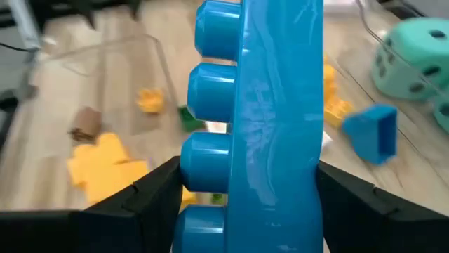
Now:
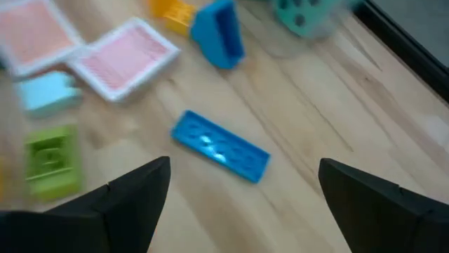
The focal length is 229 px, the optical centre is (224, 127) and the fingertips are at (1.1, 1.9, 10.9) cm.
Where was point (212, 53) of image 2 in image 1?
[364, 149]
